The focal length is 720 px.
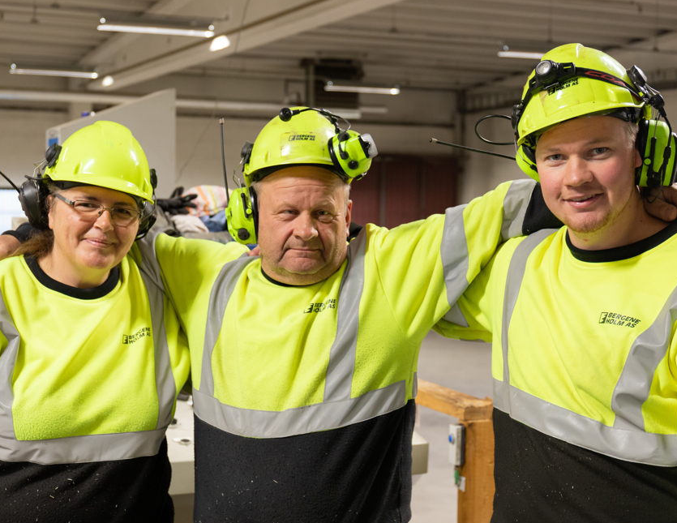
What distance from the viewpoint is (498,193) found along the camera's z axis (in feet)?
6.18

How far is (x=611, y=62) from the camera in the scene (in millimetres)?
1593

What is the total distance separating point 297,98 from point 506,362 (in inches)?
480

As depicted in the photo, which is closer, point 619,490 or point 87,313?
point 619,490

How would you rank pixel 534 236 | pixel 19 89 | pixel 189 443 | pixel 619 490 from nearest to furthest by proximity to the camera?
pixel 619 490 < pixel 534 236 < pixel 189 443 < pixel 19 89

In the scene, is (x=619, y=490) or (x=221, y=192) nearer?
(x=619, y=490)

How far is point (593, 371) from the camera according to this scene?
152 centimetres

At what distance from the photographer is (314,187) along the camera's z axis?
1.89 metres

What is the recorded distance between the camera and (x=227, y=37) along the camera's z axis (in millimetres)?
9228

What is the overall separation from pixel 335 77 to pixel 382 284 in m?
11.7

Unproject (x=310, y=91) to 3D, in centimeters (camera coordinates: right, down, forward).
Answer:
(-50, -305, 1300)

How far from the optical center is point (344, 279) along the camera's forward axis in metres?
1.92

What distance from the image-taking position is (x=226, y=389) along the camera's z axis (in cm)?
185

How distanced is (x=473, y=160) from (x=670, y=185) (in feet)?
52.7

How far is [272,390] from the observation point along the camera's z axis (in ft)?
5.88

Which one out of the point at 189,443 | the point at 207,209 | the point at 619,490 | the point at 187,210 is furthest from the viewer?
the point at 207,209

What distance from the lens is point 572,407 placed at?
61.2 inches

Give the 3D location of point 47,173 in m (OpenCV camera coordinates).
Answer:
(-0.75, -0.23, 1.86)

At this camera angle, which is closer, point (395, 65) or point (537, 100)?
point (537, 100)

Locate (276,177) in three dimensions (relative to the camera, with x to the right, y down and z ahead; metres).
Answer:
(-0.17, -0.22, 1.92)

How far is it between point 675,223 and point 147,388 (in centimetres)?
131

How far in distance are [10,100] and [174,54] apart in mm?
5301

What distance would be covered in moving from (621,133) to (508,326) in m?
0.50
